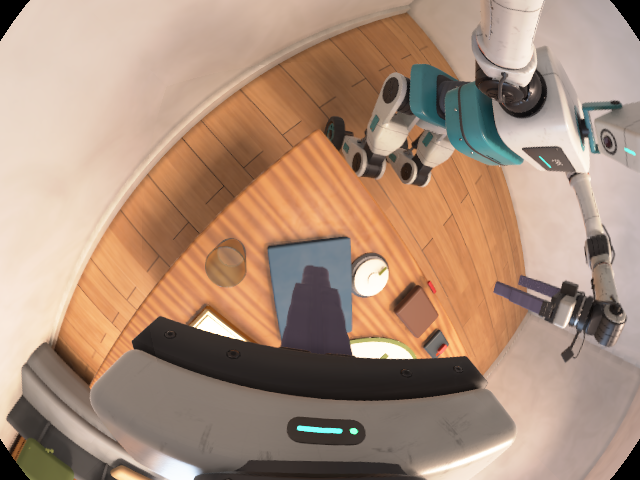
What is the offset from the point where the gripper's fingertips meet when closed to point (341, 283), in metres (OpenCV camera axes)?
(0.056, 0.069, 0.328)

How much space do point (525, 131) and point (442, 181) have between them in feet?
4.558

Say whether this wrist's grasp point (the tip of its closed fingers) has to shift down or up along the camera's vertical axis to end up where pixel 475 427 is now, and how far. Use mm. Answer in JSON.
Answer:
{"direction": "down", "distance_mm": 19}

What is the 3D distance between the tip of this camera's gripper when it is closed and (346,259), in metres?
0.326

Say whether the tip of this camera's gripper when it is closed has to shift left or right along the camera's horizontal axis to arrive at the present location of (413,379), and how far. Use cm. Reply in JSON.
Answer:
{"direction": "right", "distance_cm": 3.7}

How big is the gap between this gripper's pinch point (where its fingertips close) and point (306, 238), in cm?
31.6

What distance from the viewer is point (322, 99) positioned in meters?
1.163

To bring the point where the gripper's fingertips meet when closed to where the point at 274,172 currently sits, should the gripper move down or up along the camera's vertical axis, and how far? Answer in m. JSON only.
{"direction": "up", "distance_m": 0.181}

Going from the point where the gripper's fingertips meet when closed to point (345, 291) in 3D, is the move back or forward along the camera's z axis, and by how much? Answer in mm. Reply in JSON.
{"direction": "forward", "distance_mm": 335}

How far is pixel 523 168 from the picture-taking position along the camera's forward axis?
147.5 cm

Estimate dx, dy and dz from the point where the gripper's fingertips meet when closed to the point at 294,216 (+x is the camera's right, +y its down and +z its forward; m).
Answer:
(-0.052, -0.087, 0.295)

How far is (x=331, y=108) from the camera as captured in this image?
1189 mm

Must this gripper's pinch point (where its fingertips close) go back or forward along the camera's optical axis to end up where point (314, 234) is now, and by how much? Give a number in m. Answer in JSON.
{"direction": "forward", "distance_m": 0.316}

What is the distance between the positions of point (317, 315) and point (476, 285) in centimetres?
240.2

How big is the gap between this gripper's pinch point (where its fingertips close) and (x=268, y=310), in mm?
367

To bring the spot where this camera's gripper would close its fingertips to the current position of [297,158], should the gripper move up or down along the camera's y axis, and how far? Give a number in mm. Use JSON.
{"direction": "up", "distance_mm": 215}

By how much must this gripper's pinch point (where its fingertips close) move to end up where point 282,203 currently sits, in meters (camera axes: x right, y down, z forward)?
(-0.077, -0.115, 0.282)

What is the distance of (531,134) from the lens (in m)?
0.251

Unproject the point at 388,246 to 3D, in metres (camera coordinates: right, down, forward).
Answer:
(0.182, 0.017, 0.584)

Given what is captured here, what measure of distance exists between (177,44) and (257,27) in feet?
1.258
